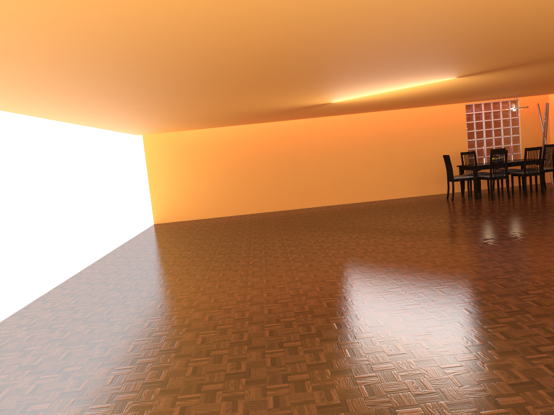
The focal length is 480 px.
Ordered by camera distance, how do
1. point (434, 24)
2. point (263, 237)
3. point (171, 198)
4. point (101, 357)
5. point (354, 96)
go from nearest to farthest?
point (434, 24) → point (101, 357) → point (354, 96) → point (263, 237) → point (171, 198)

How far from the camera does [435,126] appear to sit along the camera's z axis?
9.43 m

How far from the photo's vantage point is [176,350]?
2.85 meters

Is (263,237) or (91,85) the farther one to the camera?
(263,237)

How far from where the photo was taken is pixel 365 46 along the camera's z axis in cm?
302

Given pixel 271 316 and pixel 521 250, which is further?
pixel 521 250

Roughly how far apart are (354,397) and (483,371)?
629 millimetres

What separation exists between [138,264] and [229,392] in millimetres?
3582

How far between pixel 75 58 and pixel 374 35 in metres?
1.67

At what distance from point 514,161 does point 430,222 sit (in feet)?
9.89

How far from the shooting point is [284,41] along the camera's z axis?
269 centimetres

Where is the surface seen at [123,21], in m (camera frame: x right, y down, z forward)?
(-0.65, -0.79, 2.03)

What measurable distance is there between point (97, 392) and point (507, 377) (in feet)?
6.43

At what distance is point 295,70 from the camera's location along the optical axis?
3646mm

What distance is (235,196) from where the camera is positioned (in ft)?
30.9

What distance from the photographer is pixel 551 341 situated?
2.46m

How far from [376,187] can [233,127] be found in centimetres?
304

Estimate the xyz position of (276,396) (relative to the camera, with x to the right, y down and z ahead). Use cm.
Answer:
(0, 86, 218)

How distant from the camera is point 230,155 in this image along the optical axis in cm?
934

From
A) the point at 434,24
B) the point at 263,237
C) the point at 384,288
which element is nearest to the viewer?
the point at 434,24

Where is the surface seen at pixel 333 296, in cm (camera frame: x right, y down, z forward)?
(42, 67, 358)

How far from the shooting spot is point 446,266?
13.5 feet

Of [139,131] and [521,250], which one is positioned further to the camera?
[139,131]
